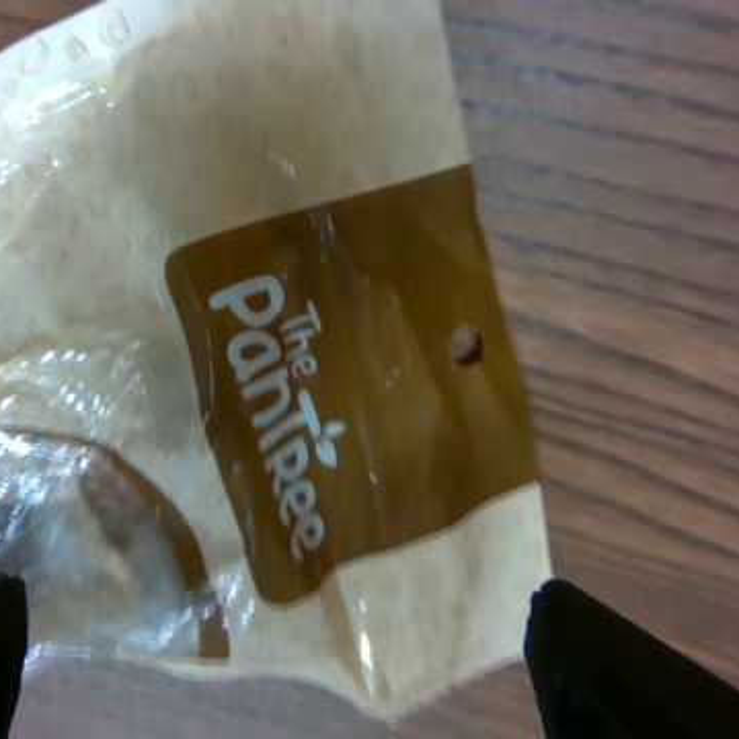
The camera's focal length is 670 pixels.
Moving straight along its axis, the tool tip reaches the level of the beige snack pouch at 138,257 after 2 in.
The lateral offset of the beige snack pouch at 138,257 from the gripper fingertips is 1 in left.
